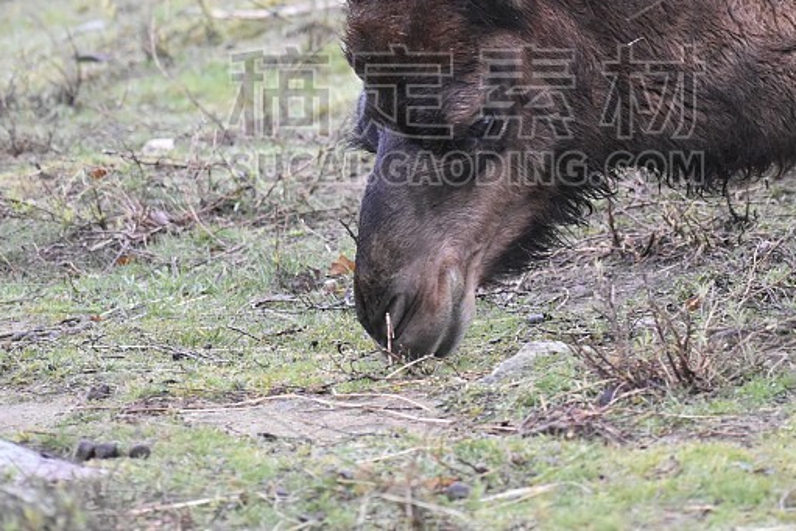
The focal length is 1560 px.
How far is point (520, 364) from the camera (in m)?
4.79
